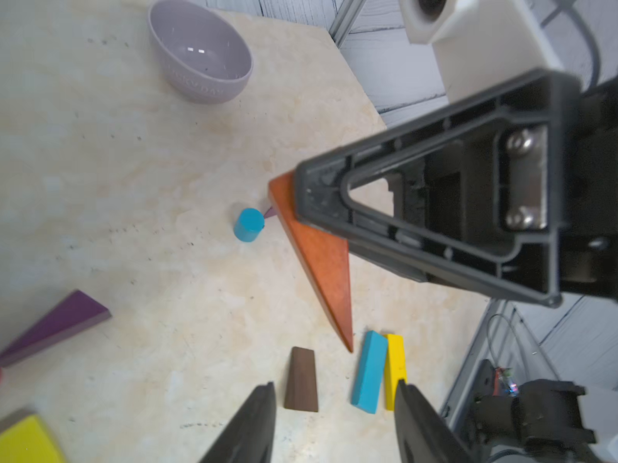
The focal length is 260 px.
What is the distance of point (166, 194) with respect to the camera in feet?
0.971

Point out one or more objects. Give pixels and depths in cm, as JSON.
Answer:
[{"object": "lilac bowl", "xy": [201, 52], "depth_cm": 36.4}, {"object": "blue cylinder", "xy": [248, 224], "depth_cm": 29.5}]

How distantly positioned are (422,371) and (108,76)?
540 millimetres

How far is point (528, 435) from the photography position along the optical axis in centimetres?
29.2

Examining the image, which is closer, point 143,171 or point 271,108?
point 143,171

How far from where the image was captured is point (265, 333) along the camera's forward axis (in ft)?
0.936

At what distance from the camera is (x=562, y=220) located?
7.1 cm

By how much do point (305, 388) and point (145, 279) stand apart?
18.7cm

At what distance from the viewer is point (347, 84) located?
59.2cm

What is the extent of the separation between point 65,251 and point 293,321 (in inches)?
8.60

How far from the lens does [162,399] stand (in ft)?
0.730

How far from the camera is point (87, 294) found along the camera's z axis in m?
0.230

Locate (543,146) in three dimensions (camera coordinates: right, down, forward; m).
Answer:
(0.067, -0.023, 0.070)

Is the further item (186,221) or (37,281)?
(186,221)

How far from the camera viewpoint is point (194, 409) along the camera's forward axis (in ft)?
0.754

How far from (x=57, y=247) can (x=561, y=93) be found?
32.9 centimetres

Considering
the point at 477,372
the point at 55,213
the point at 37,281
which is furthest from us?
the point at 477,372

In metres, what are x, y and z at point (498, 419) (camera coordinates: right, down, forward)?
(0.270, 0.252, 0.337)
